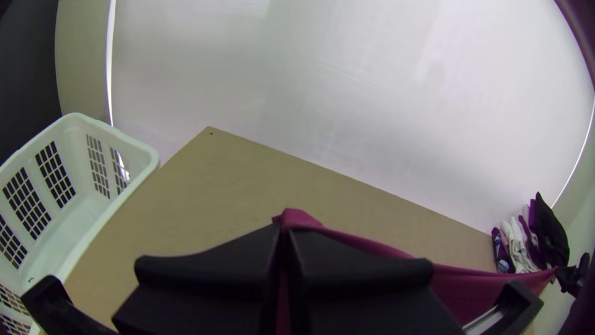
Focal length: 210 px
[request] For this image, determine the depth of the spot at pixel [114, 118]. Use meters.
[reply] 0.558
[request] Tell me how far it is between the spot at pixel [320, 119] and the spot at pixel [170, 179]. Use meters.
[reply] 0.326
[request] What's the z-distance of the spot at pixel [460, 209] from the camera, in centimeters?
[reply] 48.2
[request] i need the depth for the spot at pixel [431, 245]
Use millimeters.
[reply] 351
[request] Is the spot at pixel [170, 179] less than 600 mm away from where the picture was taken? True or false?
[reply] true
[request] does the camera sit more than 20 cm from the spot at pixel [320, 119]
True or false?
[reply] true
